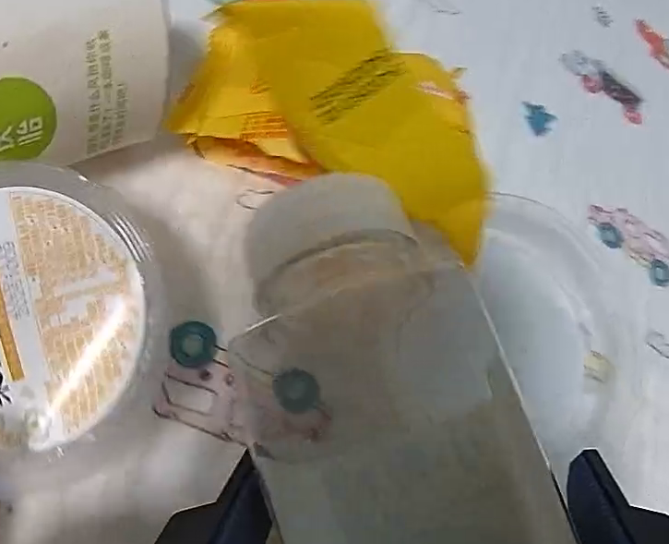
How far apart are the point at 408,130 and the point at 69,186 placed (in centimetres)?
7.7

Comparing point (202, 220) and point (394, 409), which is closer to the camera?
point (394, 409)

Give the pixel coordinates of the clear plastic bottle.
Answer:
[421, 473]

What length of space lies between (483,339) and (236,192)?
0.10 meters

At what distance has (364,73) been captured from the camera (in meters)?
0.12

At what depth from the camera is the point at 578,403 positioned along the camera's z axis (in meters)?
0.18

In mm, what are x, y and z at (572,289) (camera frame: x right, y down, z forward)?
(88, 6, 199)

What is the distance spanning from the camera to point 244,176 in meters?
0.17

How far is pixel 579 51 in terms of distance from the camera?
25.4 centimetres

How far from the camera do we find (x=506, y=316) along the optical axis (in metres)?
0.18

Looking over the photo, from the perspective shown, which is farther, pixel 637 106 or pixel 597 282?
pixel 637 106

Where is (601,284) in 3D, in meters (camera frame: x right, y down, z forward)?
(0.104, 0.004, 0.205)

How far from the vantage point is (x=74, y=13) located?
0.11 metres

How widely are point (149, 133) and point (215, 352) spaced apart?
0.199 feet

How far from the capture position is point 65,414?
0.11 metres

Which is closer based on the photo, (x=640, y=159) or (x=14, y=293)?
(x=14, y=293)

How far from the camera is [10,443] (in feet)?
0.33

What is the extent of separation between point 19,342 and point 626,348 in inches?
7.96
